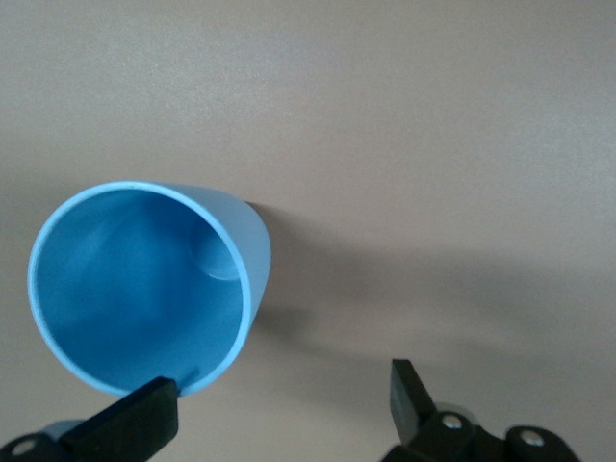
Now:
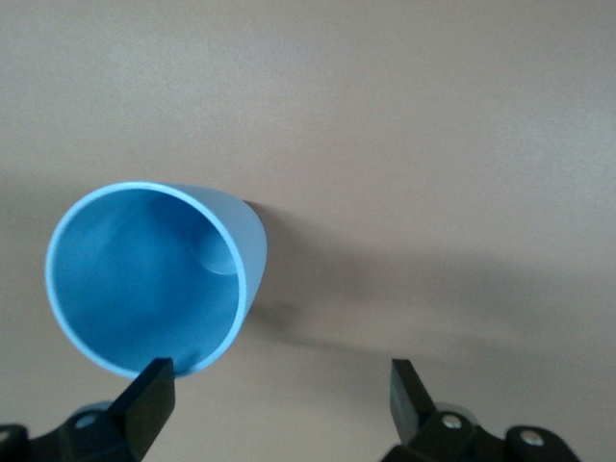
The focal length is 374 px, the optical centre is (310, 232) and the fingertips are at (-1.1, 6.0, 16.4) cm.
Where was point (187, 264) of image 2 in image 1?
[186, 269]
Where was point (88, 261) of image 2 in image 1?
[75, 267]
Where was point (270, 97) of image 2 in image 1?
[270, 81]
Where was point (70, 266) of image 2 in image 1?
[56, 273]
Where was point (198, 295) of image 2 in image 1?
[197, 300]
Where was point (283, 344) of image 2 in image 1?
[286, 351]
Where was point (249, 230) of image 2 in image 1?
[252, 233]
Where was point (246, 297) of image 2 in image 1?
[250, 307]
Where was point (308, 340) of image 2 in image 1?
[312, 346]
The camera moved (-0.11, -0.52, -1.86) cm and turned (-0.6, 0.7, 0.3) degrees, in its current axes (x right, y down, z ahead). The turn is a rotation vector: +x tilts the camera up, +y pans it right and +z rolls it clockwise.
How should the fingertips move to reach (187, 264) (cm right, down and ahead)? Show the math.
Match in image 1: (186, 269)
Lens distortion: small
Without the rotation = (186, 269) rotated by (0.6, -0.7, -0.3) degrees = (181, 266)
Disparity in x = 181 - 187 = -6 px, too small to triangulate
Estimated depth: about 23.2 cm
Right of the camera = (x - centre x) * depth / focal length = (187 - 310) * 23.2 / 374 = -7.6 cm
Down from the camera = (y - centre y) * depth / focal length = (264 - 232) * 23.2 / 374 = 2.0 cm
Offset = (right, down, depth) - fingertips = (-7.6, 2.0, 23.2) - (-1.1, 6.0, 16.4) = (-6.5, -4.0, 6.8) cm
Between the fingers? no
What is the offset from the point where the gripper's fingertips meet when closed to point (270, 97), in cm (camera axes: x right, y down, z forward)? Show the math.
Match in image 1: (270, 81)
Lens distortion: small
Without the rotation = (270, 81) rotated by (0.6, -0.7, -0.3) degrees = (264, 76)
Disparity in y = 76 - 97 = -21 px
Pixels from centre = 76 - 232 = -156 px
Depth = (focal length * move down - pixels from centre * move ahead) / disparity = (374 * (-0.52) - (-156) * (-1.86)) / (-21) = (-194.48 - 290.16) / (-21) = -484.64 / (-21) = 23.1 cm
Right of the camera = (x - centre x) * depth / focal length = (270 - 310) * 23.1 / 374 = -2.5 cm
Down from the camera = (y - centre y) * depth / focal length = (97 - 232) * 23.1 / 374 = -8.3 cm
Offset = (right, down, depth) - fingertips = (-2.5, -8.3, 23.1) - (-1.1, 6.0, 16.4) = (-1.4, -14.3, 6.7) cm
Between the fingers? no
